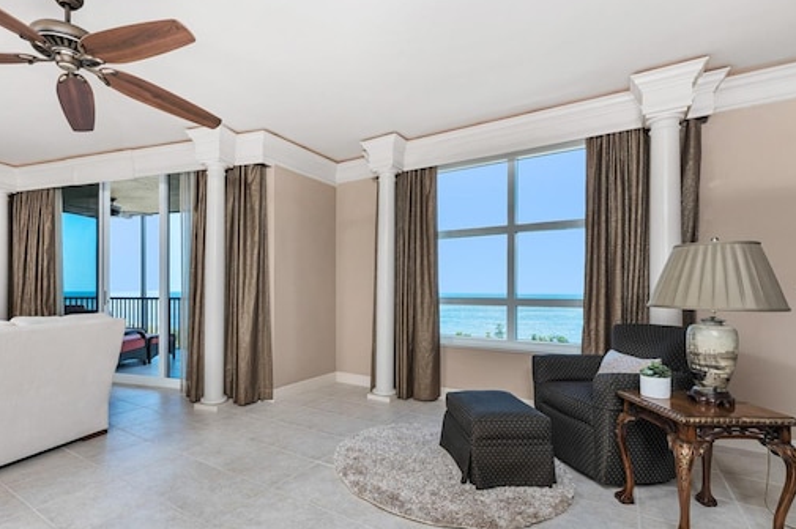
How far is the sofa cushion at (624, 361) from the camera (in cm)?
258.2
